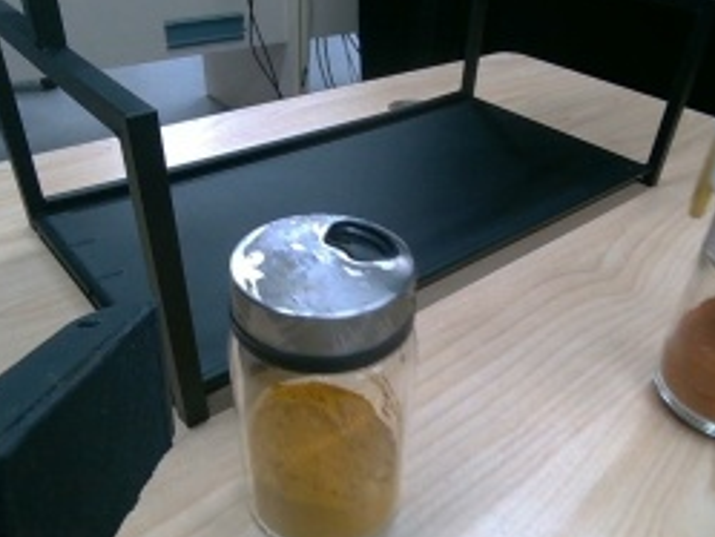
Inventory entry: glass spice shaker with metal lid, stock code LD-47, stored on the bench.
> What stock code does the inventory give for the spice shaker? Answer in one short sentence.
The stock code is LD-47.
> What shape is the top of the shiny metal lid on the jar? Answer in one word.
Round
> Can you tell how far point x=567, y=96 is from the camera? [centimetres] Reply in plain English.
It's roughly 69.9 cm from the lens.
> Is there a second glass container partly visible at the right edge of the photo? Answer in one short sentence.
Yes, part of another glass container shows at the right edge.
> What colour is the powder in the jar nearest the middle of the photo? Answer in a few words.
Mustard yellow
